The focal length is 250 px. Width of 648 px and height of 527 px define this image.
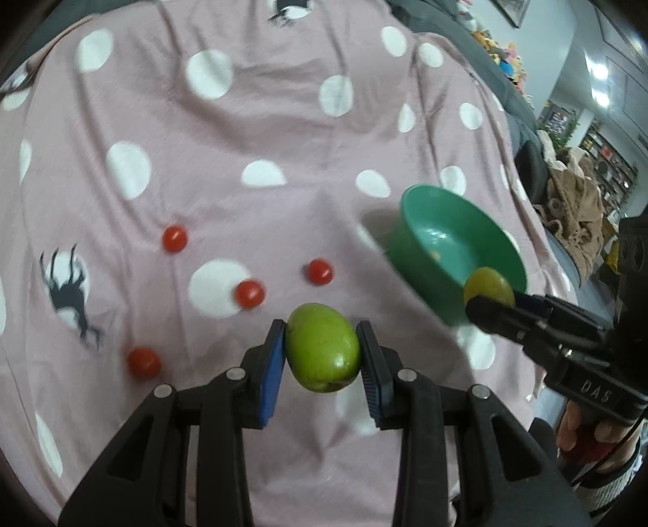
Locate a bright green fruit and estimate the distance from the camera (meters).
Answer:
[322, 346], 0.094 meters

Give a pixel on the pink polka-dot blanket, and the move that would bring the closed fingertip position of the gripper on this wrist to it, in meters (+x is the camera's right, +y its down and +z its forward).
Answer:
[258,133], offset (-0.092, -0.222, 0.179)

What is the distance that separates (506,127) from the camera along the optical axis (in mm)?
551

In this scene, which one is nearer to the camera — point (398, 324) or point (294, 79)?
point (398, 324)

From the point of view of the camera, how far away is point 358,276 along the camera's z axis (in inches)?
10.57

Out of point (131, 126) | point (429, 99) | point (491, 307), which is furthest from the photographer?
point (429, 99)

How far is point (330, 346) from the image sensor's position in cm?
9.4

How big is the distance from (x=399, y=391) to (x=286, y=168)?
36.0 cm

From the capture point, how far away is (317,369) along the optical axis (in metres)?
0.090

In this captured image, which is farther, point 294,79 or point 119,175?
point 294,79

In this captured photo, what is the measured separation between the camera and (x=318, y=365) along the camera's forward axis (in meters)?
0.091

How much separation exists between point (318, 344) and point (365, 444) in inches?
4.58

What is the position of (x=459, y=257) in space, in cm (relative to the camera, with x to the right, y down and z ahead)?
(21.8, -1.3, 35.8)

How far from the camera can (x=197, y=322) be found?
0.687 ft

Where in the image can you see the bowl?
(413, 211)

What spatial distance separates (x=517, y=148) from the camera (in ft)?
2.340

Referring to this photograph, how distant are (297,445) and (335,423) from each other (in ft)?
0.108

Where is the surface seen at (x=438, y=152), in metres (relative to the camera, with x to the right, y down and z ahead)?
(0.250, -0.247, 0.462)

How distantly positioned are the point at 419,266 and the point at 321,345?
0.175 metres

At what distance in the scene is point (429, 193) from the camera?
0.329 m
